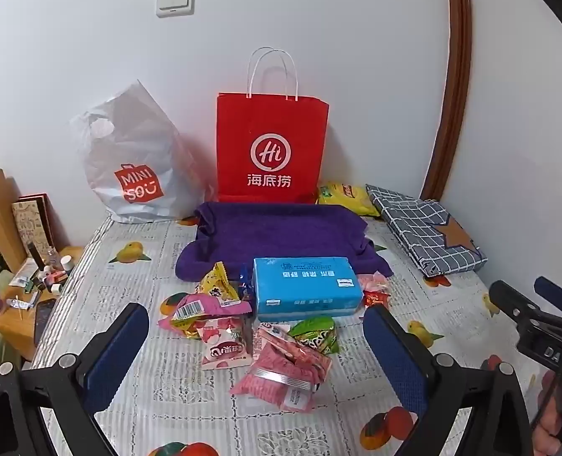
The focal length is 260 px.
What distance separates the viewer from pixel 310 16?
46.8 centimetres

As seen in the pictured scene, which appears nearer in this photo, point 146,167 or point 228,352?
point 228,352

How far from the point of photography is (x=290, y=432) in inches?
8.93

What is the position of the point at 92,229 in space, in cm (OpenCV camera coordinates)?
(-59.9, 0.1, 66.2)

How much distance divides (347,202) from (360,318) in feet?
1.115

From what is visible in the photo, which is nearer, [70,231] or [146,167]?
[146,167]

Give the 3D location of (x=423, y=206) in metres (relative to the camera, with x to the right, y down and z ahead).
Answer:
(0.444, -0.066, 0.712)

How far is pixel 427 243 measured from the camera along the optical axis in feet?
1.816

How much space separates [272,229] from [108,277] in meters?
0.352

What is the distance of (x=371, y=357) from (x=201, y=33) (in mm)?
724

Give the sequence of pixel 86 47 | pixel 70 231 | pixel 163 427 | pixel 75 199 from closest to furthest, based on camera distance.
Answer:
pixel 163 427 → pixel 86 47 → pixel 75 199 → pixel 70 231

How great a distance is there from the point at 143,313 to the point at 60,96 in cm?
73.9

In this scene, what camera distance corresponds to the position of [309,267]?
1.263ft

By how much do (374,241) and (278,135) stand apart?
0.316 meters

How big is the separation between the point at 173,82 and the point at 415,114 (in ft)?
2.241

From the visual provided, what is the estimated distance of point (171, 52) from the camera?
0.461 metres

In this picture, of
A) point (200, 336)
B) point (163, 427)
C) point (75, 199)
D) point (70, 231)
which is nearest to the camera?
point (163, 427)

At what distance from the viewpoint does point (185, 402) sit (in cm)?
23.8

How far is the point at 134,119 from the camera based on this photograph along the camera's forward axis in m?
0.371

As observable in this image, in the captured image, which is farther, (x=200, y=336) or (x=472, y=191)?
(x=472, y=191)

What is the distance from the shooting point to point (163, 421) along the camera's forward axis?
0.210m

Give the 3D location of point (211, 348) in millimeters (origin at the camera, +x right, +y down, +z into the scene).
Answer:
(-83, 149, 284)

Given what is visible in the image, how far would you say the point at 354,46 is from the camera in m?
0.526
